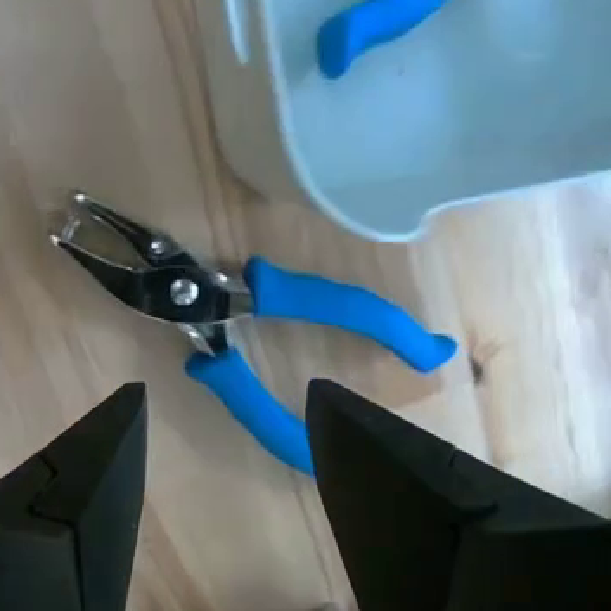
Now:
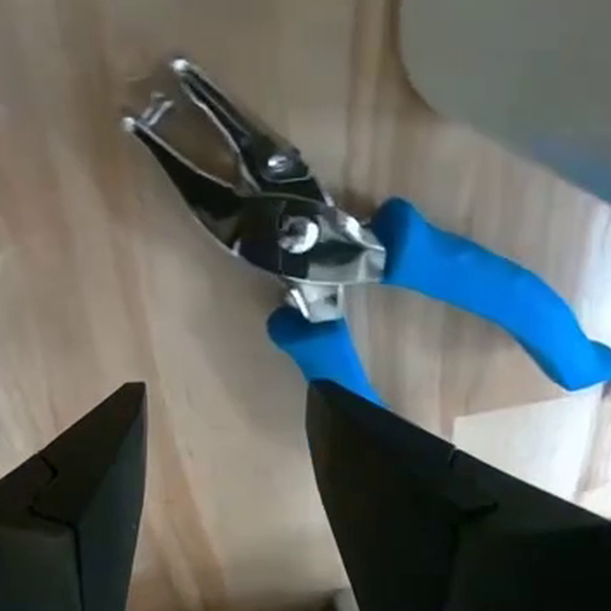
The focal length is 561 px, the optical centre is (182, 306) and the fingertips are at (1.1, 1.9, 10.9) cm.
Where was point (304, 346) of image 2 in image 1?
[213, 375]
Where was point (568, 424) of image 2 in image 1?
[459, 412]
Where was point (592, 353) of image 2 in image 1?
[434, 342]
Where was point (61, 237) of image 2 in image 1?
[24, 330]
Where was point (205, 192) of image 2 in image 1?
[114, 276]
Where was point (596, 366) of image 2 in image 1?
[442, 351]
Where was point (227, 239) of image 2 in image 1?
[138, 306]
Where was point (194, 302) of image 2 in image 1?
[129, 362]
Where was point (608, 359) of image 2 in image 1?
[447, 345]
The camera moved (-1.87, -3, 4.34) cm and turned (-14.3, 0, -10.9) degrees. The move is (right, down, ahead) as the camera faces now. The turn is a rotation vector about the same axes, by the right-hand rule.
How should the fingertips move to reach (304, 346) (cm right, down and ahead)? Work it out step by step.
Match in image 1: (213, 375)
Lens distortion: small
With the camera's turn undone = (213, 375) rotated by (14.3, 0, 10.9) degrees = (213, 240)
Parallax in y = 240 - 346 = -106 px
Pixels from centre = 240 - 306 = -66 px
Depth = (focal length * move down - pixels from centre * move ahead) / parallax = (561 * (-3) - (-66) * 4.34) / (-106) = (-1683 - (-286.44)) / (-106) = -1396.56 / (-106) = 13.2 cm
Right of the camera = (x - centre x) * depth / focal length = (304 - 182) * 13.2 / 561 = 2.9 cm
Down from the camera = (y - centre y) * depth / focal length = (346 - 306) * 13.2 / 561 = 0.9 cm
From the fingertips = (right, down, depth) - fingertips = (2.9, 0.9, 13.2) - (1.1, 1.9, 10.9) = (1.8, -1.0, 2.3) cm
If I closed now, would that point be between the fingertips? no
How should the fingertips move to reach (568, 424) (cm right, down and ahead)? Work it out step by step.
Match in image 1: (459, 412)
Lens distortion: small
With the camera's turn undone = (459, 412) rotated by (14.3, 0, 10.9) degrees = (440, 321)
Parallax in x = 440 - 568 = -128 px
Pixels from centre = 440 - 182 = 258 px
Depth = (focal length * move right - pixels from centre * move ahead) / parallax = (561 * (-1.87) - 258 * 4.34) / (-128) = (-1049.07 - 1119.72) / (-128) = -2168.79 / (-128) = 16.9 cm
Right of the camera: about 11.8 cm
Down from the camera: about 3.6 cm
From the fingertips = (right, down, depth) - fingertips = (11.8, 3.6, 16.9) - (1.1, 1.9, 10.9) = (10.7, 1.7, 6.0) cm
If I closed now, would that point be between the fingertips? no
